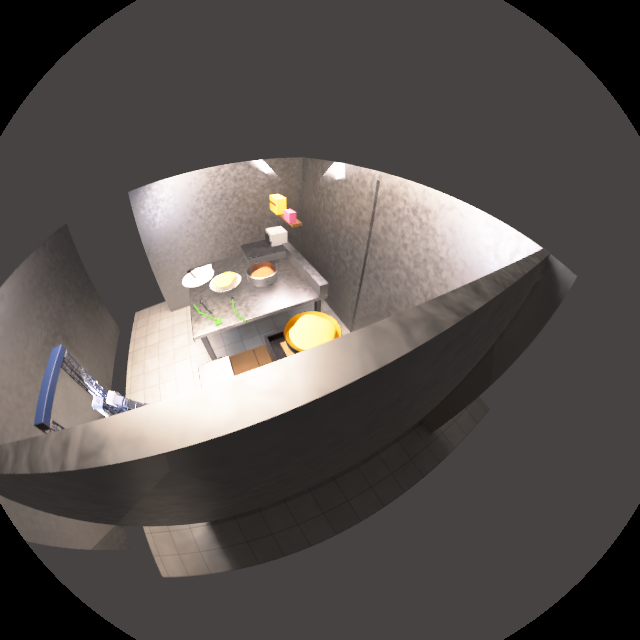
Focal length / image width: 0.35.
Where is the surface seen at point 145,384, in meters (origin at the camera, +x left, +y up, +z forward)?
(2.694, -0.996, 2.589)

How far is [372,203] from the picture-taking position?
2182 millimetres

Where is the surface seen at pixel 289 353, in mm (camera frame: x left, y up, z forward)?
(305, -335, 2192)

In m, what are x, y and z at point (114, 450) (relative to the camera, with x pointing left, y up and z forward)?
(0.219, -0.139, 0.133)

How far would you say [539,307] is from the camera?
0.980m

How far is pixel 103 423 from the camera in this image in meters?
0.150

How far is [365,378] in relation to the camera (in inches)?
9.39

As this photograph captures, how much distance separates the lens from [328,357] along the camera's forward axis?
0.247 meters

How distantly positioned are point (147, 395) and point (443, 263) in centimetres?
404.8

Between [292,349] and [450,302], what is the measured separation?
1.555 metres

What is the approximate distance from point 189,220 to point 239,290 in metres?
1.583

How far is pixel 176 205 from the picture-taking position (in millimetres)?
2624

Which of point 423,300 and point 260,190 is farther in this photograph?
point 260,190

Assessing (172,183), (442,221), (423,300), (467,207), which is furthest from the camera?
(172,183)

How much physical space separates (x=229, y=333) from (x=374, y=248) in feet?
8.465

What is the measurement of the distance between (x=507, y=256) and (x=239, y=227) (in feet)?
12.297

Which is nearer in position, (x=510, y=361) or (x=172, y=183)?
(x=510, y=361)

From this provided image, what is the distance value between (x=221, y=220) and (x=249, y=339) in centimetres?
204.3

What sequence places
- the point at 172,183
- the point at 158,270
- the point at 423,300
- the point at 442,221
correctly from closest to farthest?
the point at 442,221 < the point at 423,300 < the point at 172,183 < the point at 158,270

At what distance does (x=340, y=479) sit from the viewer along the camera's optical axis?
201.1cm

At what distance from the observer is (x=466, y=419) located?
2479mm

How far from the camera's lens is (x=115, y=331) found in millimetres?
3076

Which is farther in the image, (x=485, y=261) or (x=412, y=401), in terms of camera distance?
(x=485, y=261)
